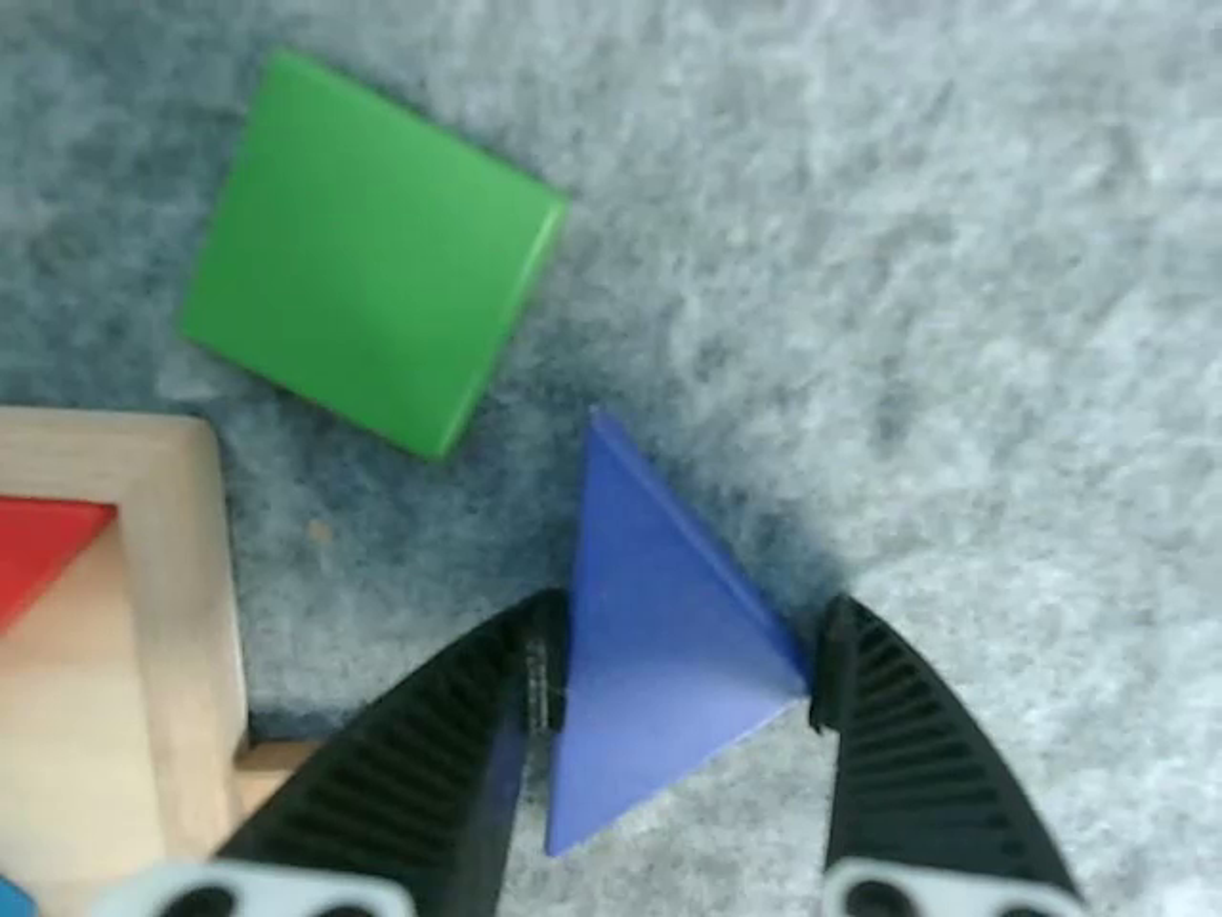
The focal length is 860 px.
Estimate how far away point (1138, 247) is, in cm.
10.3
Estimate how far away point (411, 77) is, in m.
0.101
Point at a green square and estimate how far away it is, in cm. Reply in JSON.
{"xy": [373, 247], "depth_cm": 9.8}
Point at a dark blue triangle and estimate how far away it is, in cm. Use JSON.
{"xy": [661, 642], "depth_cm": 10.9}
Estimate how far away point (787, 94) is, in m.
0.100
